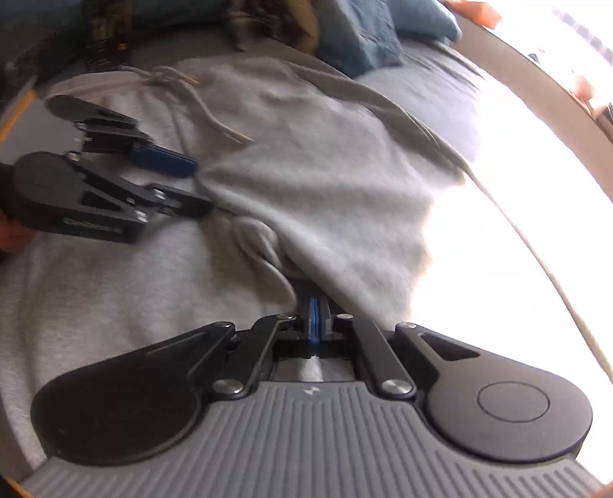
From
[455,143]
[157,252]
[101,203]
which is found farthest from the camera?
[455,143]

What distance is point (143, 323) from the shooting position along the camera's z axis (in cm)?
13.5

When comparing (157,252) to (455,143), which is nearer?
(157,252)

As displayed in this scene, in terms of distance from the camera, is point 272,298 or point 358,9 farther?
point 358,9

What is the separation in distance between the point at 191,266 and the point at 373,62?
0.468 metres

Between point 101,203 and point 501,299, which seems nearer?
point 101,203

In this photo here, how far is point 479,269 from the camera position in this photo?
8.39 inches

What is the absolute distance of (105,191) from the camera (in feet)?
0.410

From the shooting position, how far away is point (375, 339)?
84 millimetres

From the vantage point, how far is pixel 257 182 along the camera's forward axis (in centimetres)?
20.0

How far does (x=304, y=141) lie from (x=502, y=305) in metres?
0.222

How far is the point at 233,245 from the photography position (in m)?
0.179

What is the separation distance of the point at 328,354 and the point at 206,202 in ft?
0.444

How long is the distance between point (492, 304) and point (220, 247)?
21.2 cm

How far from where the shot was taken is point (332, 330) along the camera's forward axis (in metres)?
0.106

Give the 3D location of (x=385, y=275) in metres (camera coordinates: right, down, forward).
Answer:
(0.044, 0.018, 0.170)

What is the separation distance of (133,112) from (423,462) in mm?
325

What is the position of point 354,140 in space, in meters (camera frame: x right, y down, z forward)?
(0.039, -0.101, 0.254)

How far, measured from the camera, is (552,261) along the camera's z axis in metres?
0.264

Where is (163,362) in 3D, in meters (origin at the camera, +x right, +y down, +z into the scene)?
(-0.040, 0.031, 0.064)

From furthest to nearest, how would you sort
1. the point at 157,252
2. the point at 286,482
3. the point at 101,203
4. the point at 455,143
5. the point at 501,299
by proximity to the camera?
the point at 455,143 > the point at 501,299 > the point at 157,252 > the point at 101,203 > the point at 286,482

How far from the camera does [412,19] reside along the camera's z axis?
21.13 inches

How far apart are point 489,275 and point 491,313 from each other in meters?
0.037
